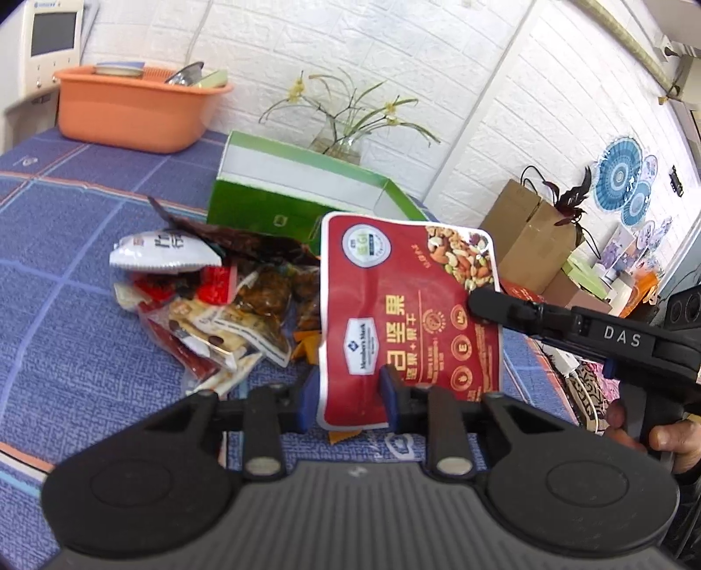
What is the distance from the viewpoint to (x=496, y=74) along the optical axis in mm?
621

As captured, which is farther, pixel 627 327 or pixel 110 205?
pixel 110 205

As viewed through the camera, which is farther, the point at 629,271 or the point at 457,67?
the point at 629,271

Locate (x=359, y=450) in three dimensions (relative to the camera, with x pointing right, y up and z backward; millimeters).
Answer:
(-2, -107, -201)

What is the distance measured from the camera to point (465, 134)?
2.363ft

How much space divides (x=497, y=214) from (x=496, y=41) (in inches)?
18.97

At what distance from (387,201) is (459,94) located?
0.394 m

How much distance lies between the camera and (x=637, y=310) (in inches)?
53.07

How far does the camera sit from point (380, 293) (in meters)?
0.181

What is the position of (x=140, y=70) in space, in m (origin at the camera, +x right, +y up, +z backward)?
(-0.386, 0.385, -0.369)

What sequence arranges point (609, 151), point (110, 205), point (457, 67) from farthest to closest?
point (609, 151)
point (457, 67)
point (110, 205)

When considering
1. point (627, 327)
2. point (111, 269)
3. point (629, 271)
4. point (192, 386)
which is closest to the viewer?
point (627, 327)

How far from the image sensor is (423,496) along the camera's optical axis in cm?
5.1

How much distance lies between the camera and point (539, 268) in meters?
0.854

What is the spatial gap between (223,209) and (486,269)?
0.238 m

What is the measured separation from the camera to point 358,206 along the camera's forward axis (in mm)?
552

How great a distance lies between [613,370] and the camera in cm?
14.6

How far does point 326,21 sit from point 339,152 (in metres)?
0.306

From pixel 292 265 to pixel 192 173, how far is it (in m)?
0.284

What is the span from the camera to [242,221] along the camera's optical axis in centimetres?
30.0

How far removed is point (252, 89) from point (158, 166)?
318mm

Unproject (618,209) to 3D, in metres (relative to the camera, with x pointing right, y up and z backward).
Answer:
(1.027, 0.327, -0.975)

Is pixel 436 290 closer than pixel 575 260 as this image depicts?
Yes
